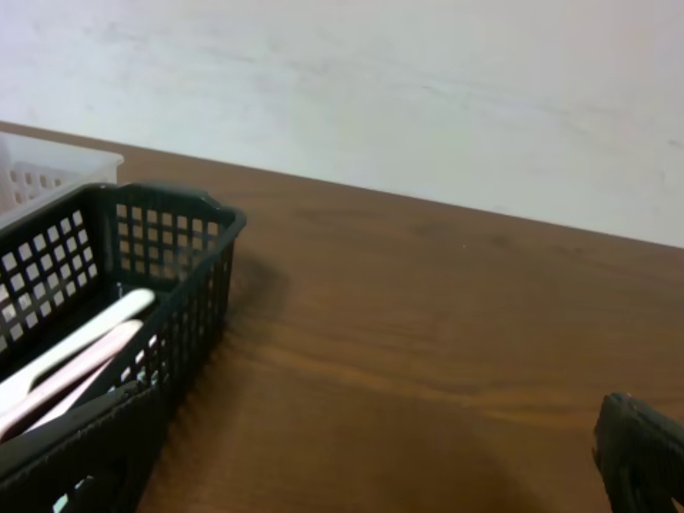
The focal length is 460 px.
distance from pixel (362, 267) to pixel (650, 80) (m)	0.383
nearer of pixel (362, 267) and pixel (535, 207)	pixel (362, 267)
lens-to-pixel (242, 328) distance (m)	0.366
